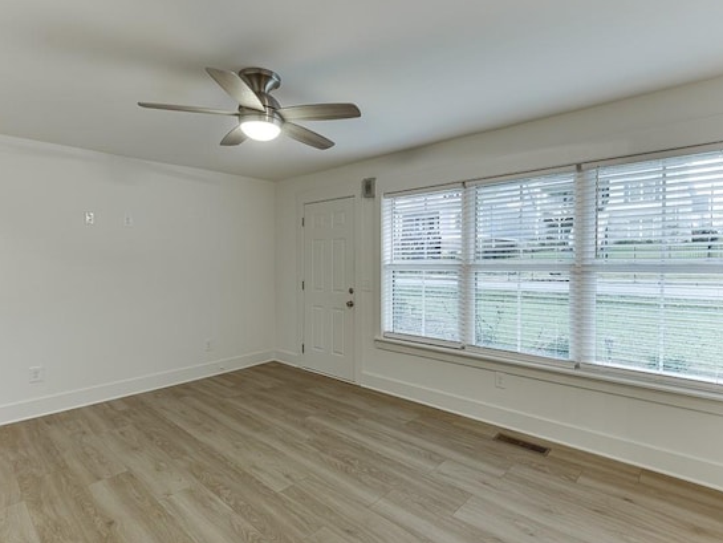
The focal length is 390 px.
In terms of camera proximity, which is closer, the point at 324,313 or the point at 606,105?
the point at 606,105

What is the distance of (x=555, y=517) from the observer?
201 centimetres

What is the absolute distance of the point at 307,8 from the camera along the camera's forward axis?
165 cm

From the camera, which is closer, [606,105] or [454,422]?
[606,105]

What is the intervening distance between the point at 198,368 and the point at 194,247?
137cm

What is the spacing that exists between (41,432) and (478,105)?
4.11 meters

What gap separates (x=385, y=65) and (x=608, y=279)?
201 cm

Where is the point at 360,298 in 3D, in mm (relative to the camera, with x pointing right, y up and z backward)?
(-7, -285, -4196)

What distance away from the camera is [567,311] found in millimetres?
2780

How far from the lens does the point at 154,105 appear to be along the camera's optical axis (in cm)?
203

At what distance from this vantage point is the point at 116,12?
5.59ft

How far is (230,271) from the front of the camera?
484 cm

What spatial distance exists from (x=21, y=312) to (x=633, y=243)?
4.81 meters

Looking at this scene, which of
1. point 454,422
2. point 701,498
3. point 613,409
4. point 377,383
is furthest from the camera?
point 377,383

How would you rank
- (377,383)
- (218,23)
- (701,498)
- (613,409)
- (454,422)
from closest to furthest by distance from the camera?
(218,23), (701,498), (613,409), (454,422), (377,383)

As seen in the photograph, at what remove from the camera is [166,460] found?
8.78ft

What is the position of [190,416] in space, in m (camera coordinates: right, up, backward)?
(-1.45, -1.24, -3.42)

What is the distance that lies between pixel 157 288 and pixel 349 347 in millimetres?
2138

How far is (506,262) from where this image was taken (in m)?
3.08

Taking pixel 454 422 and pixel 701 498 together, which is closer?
pixel 701 498

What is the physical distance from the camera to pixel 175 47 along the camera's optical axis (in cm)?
196

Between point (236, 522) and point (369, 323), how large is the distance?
231cm

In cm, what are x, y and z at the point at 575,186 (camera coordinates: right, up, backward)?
(152, 60, -270)
